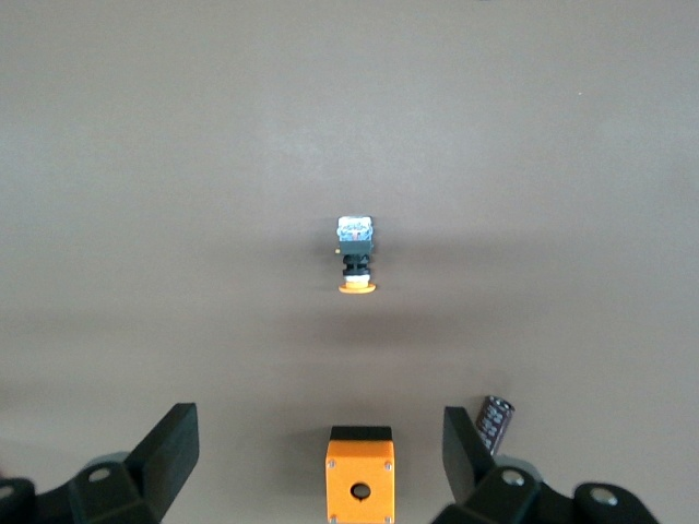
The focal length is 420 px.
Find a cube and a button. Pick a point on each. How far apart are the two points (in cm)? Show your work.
Cube: pixel (358, 476), depth ≈ 43.9 cm
Button: pixel (356, 255), depth ≈ 43.7 cm
Gap in the image plane ≈ 23.0 cm
Depth gap = 43.9 - 43.7 = 0.2 cm
Total distance = sqrt(gap in the image plane^2 + depth gap^2) = sqrt(23.0^2 + 0.2^2) = 23.0 cm
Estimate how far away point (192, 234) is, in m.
0.468
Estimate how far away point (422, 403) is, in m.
0.488
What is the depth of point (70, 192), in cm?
46.7
